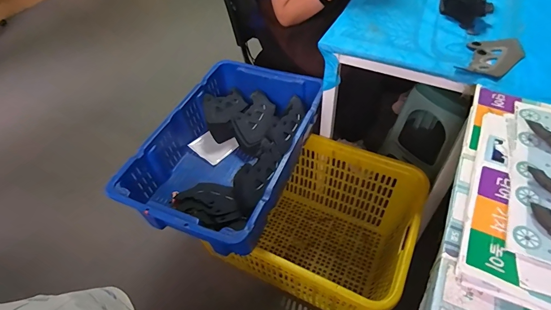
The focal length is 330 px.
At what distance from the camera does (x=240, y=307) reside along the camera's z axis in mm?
1306

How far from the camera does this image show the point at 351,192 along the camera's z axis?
53.39 inches

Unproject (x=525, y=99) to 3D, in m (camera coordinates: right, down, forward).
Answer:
(0.569, -0.125, 0.756)

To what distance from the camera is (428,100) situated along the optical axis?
1.345 metres

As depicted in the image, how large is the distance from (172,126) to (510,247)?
0.958 metres

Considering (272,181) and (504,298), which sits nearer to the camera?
(504,298)

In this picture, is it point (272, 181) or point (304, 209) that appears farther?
point (304, 209)

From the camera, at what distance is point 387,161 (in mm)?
1156

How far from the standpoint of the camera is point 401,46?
0.921 metres

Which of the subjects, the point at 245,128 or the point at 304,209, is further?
the point at 304,209

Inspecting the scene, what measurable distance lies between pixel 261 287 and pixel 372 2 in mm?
1110

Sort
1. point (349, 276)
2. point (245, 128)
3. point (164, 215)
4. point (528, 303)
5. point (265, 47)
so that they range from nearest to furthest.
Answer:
point (528, 303) < point (164, 215) < point (245, 128) < point (349, 276) < point (265, 47)

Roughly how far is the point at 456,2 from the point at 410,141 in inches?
37.23

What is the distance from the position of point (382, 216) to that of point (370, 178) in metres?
0.207

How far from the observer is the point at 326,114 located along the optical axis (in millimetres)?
1195

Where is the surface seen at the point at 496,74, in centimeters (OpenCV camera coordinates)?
(54.1, -19.8, 81.5)

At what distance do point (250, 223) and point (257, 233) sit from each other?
0.102 m

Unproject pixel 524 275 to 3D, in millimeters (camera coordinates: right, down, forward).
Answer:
(368, 178, 491)

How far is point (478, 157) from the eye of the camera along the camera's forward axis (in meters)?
0.640

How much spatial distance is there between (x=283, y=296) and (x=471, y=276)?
87.7 cm

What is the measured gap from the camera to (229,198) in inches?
40.62

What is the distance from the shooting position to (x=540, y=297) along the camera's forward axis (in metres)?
0.470

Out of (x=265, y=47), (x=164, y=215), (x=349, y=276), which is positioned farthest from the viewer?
(x=265, y=47)
